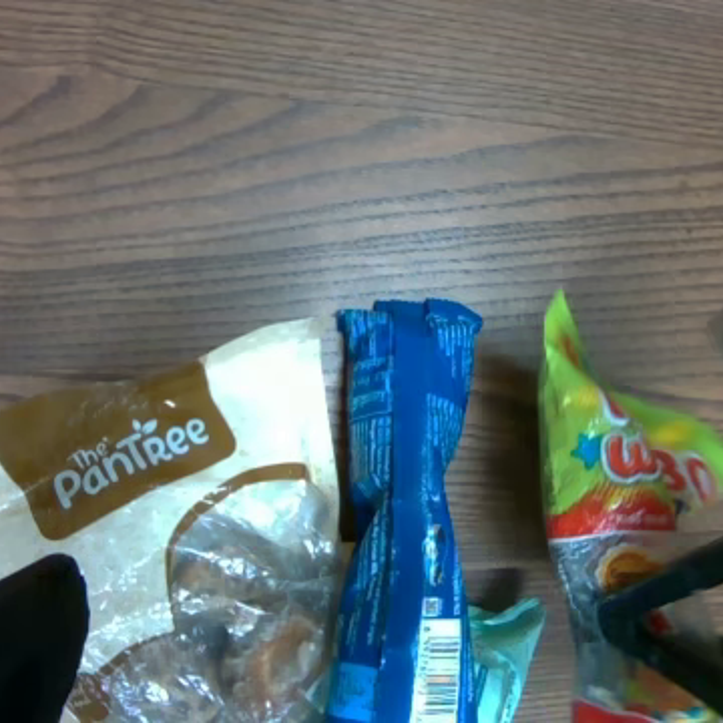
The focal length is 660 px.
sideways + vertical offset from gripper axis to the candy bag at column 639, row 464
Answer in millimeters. 79 right; 63 down
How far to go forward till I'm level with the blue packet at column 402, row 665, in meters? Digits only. 0.076
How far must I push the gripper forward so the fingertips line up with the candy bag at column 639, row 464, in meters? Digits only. 0.123
